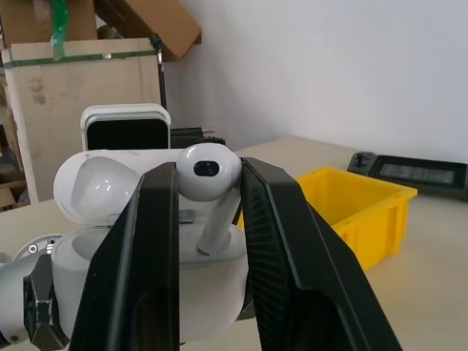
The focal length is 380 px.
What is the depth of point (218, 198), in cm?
9.6
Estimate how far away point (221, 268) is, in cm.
10.3
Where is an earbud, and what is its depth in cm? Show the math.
Position in the image: (208, 167)
Edge pixels: (208, 143), (208, 201)
Apparent span = 201 - 143 = 58 px
Actual span: about 1.5 cm
Distance = focal length * actual span / apparent span = 380 * 1.5 / 58 = 9.8 cm
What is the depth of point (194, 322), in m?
0.104
